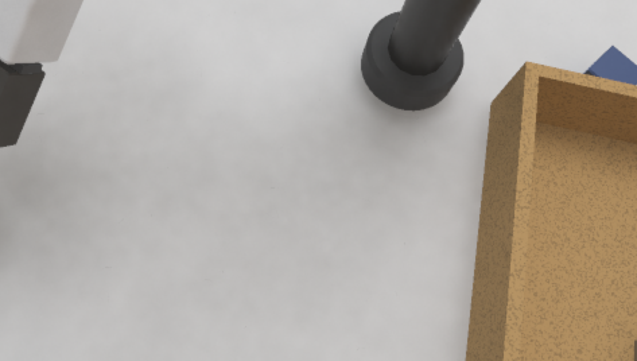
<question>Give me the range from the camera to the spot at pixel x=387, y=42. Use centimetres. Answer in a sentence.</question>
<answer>From the viewpoint of this photo, the spot at pixel x=387, y=42 is 53.0 centimeters away.</answer>
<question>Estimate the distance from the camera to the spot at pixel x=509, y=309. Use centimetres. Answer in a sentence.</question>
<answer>The camera sees the spot at pixel x=509, y=309 at a depth of 42.1 centimeters.</answer>
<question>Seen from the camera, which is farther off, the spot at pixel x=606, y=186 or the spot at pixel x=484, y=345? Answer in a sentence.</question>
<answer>Of the spot at pixel x=606, y=186 and the spot at pixel x=484, y=345, the one farther from the camera is the spot at pixel x=606, y=186.</answer>
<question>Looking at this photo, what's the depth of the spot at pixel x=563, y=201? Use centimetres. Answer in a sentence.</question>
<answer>Measured from the camera, the spot at pixel x=563, y=201 is 53.3 centimeters away.</answer>
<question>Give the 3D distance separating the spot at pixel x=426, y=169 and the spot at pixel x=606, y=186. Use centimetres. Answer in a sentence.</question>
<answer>A straight line from the spot at pixel x=426, y=169 to the spot at pixel x=606, y=186 would be 16.5 centimeters long.</answer>
